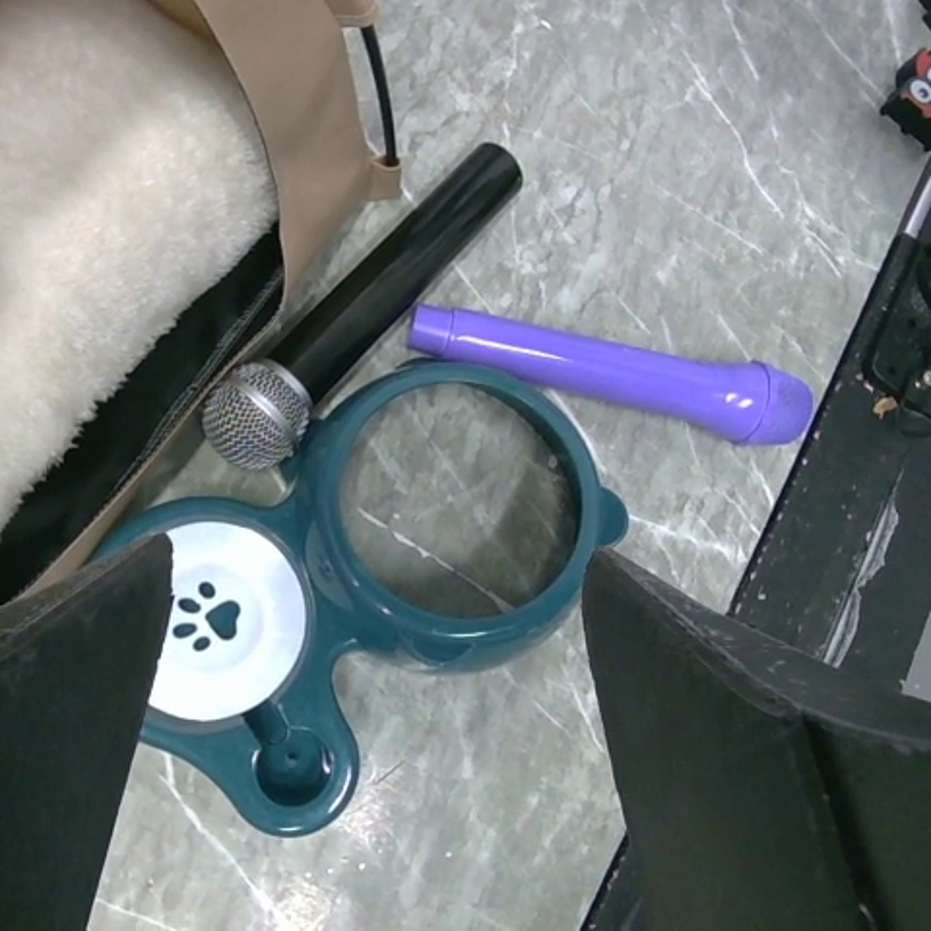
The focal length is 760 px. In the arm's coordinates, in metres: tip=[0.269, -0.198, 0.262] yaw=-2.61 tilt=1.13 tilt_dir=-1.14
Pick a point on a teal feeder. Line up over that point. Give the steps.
Teal feeder: at (284, 767)
Going straight down, the gripper lands at: (304, 613)
Error right in the image ~ -0.006 m
Error up in the image ~ -0.069 m
Image right, in the arm's axes = (cos(yaw), sin(yaw)) = (cos(-2.61), sin(-2.61)) = (-0.862, -0.507)
Image up, in the arm's axes = (-sin(yaw), cos(yaw)) = (0.507, -0.862)
Move = error right * image right + error up * image up = -0.006 * (-0.862, -0.507) + (-0.069) * (0.507, -0.862) = (-0.030, 0.063) m
Goal = tip + move = (0.269, -0.198) + (-0.030, 0.063) = (0.239, -0.135) m
Length of the move = sqrt((-0.030)**2 + 0.063**2) = 0.070 m
Lined up already (within 0.02 m)? 0.070 >= 0.02, so no
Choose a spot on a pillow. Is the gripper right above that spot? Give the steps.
Pillow: at (22, 311)
Going straight down, the gripper lands at: (304, 613)
Error right in the image ~ -0.115 m
Error up in the image ~ 0.105 m
Image right, in the arm's axes = (cos(yaw), sin(yaw)) = (cos(-2.61), sin(-2.61)) = (-0.862, -0.507)
Image up, in the arm's axes = (-sin(yaw), cos(yaw)) = (0.507, -0.862)
Move = error right * image right + error up * image up = -0.115 * (-0.862, -0.507) + 0.105 * (0.507, -0.862) = (0.152, -0.032) m
Goal = tip + move = (0.269, -0.198) + (0.152, -0.032) = (0.421, -0.230) m
Length of the move = sqrt(0.152**2 + (-0.032)**2) = 0.155 m
Lined up (within 0.02 m)? 0.155 >= 0.02, so no
